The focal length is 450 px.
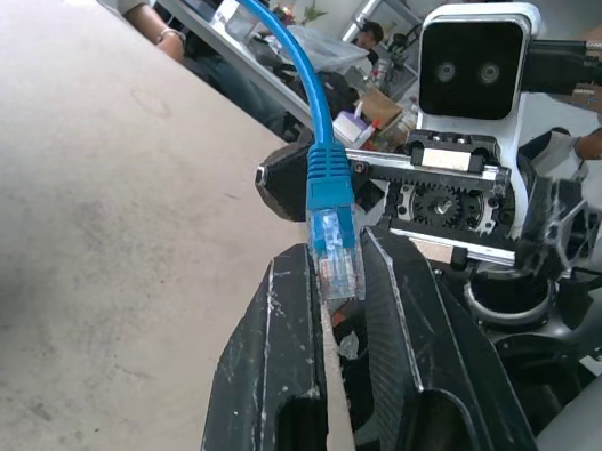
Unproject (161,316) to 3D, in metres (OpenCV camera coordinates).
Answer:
(-0.076, 0.050, 0.246)

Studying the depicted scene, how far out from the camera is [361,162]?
7.18 inches

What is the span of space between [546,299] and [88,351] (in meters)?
0.255

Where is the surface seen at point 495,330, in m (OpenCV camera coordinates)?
(0.124, 0.067, 0.286)

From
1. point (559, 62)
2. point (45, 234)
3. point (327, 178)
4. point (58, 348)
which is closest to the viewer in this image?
point (327, 178)

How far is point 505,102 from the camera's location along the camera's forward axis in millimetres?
167

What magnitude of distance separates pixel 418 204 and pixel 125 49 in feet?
1.519

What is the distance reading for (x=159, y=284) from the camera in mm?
265

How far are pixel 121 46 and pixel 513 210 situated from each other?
493 mm

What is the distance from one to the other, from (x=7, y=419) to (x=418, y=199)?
0.581ft

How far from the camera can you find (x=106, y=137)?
1.138 ft

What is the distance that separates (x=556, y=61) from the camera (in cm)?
16.5

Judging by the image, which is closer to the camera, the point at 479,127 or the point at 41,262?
the point at 479,127

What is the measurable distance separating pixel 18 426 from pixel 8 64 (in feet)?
0.895

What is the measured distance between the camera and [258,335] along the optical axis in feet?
0.224

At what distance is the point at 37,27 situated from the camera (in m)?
0.402

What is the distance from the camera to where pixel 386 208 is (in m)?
0.183

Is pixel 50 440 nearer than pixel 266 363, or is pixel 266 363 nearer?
pixel 266 363

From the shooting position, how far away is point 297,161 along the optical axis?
17.5 cm

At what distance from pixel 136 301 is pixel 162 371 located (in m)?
0.044

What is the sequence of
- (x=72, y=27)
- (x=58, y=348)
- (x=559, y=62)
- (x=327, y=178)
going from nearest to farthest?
(x=327, y=178) → (x=559, y=62) → (x=58, y=348) → (x=72, y=27)

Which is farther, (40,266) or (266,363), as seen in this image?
(40,266)

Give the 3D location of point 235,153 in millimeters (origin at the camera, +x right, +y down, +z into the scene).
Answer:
(-74, -82, 515)
